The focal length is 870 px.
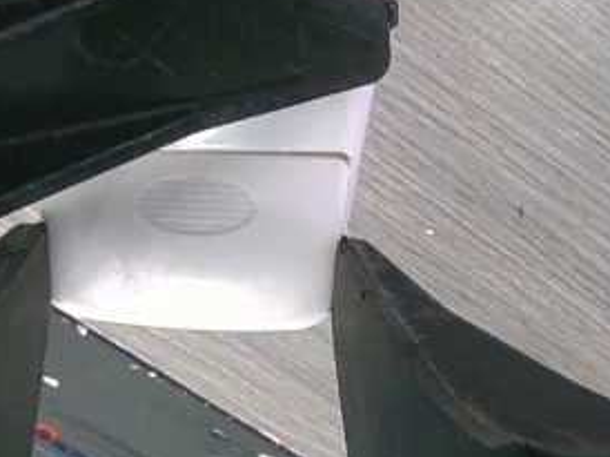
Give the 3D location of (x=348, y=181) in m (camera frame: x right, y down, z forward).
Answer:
(0.007, -0.008, 0.141)

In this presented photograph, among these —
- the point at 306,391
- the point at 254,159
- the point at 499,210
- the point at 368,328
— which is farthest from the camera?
the point at 306,391

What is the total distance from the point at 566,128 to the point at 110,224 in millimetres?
168

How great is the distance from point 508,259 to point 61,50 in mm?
209

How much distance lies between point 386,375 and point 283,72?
0.044 metres

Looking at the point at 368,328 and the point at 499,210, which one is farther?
the point at 499,210

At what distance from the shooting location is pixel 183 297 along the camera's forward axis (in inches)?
5.79

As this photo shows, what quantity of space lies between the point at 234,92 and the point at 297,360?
0.211 metres

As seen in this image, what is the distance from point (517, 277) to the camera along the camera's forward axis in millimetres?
293

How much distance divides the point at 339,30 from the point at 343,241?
0.041 metres

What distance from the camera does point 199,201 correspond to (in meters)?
0.139

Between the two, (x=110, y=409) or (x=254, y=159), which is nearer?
(x=254, y=159)

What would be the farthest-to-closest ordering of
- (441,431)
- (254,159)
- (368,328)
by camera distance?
1. (254,159)
2. (368,328)
3. (441,431)

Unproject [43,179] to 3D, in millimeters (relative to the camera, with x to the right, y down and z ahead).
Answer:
(-35, -7, 115)

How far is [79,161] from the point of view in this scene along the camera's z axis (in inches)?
4.55

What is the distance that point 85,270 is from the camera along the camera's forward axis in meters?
0.143

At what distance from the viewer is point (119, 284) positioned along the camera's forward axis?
0.145 m

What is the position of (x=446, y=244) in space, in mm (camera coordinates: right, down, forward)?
(45, 4, 288)

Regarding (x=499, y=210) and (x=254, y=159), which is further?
(x=499, y=210)

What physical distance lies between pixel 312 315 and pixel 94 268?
38 millimetres

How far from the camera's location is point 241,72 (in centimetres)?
11.4

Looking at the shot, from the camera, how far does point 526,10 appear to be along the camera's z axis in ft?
0.805

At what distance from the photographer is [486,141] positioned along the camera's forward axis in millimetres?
268
